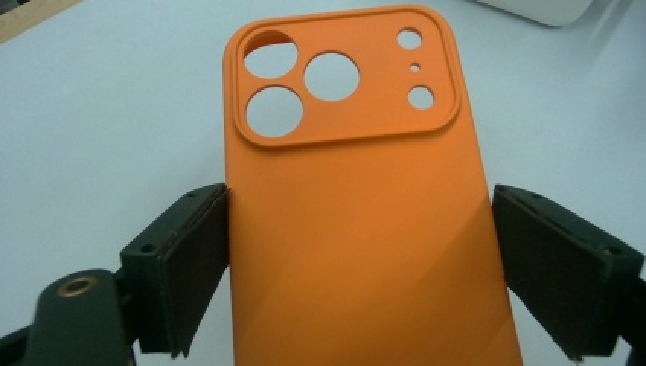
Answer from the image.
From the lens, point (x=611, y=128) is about 22 cm away.
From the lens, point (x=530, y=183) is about 20 cm away.
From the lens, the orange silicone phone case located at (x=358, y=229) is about 8 cm away.
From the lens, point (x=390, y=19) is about 9 cm away.
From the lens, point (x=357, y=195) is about 9 cm away.
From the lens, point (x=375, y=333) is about 8 cm away.
